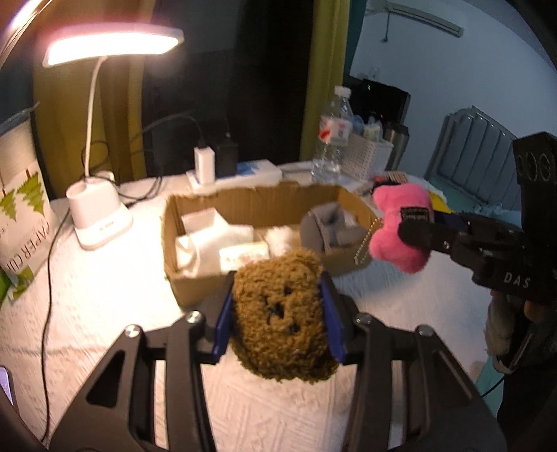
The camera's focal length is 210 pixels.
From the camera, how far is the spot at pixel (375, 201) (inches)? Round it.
Approximately 7 in.
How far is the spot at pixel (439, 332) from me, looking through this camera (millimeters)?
Looks like 200 mm.
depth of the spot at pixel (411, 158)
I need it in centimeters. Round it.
The camera is 177 cm from the spot at pixel (411, 158).
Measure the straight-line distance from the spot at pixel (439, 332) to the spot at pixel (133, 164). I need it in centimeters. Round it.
I get 72 cm.
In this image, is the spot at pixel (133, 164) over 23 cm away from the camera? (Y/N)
Y
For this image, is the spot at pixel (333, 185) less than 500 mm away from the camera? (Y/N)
Y
